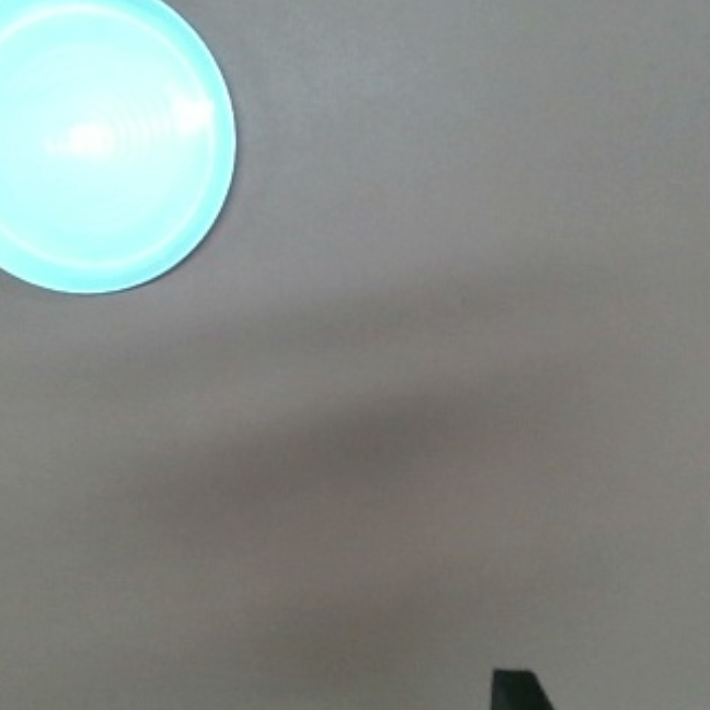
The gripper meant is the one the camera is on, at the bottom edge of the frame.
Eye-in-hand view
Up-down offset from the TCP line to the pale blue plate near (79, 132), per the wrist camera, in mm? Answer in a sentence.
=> The vertical component of the pale blue plate near (79, 132)'s offset from the gripper axis, in the wrist image, is 172 mm up.
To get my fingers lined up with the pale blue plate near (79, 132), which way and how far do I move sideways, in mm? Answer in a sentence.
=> The horizontal offset in the image from the tool tip to the pale blue plate near (79, 132) is 126 mm left.
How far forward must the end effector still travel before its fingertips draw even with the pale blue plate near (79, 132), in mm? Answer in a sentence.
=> The fingertips would draw even with the pale blue plate near (79, 132) after a forward move of 380 mm.
